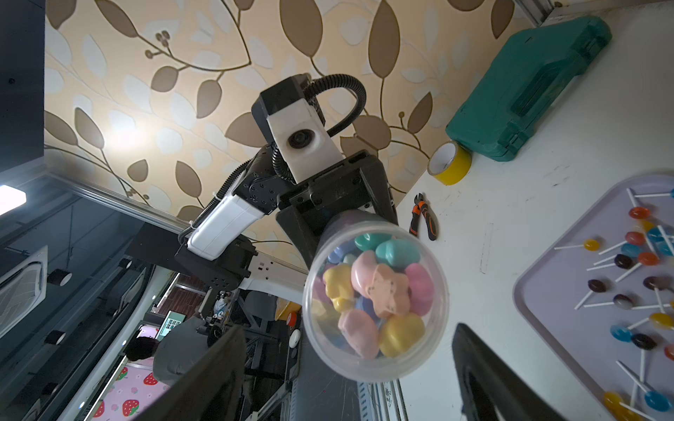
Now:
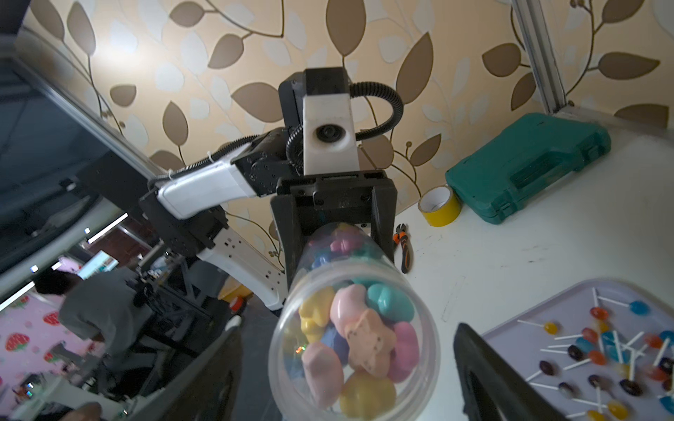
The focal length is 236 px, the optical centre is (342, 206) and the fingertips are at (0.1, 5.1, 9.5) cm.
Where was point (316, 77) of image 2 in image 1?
[272, 95]
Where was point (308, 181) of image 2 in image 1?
[302, 188]
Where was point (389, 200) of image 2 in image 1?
[377, 174]
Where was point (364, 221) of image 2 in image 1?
[365, 202]
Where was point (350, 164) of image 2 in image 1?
[333, 157]
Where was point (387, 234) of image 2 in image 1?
[384, 204]
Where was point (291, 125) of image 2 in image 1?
[274, 143]
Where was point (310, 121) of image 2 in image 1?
[279, 136]
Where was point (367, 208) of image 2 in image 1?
[363, 189]
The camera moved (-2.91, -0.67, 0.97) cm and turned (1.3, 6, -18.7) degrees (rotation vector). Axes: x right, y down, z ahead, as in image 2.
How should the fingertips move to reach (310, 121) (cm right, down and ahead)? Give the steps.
In image 1: (279, 136)
Lens distortion: small, but non-square pixels can throw off triangulation
Depth by eye ≈ 17.3 cm
Right of the camera ≈ -2.3 cm
Down from the camera ≈ -5.8 cm
Offset = (right, down, depth) - fingertips = (-2.3, -5.8, 17.3) - (0.1, 5.1, 9.5) = (-2.4, -10.9, 7.8) cm
Is that point where the fingertips would close? no
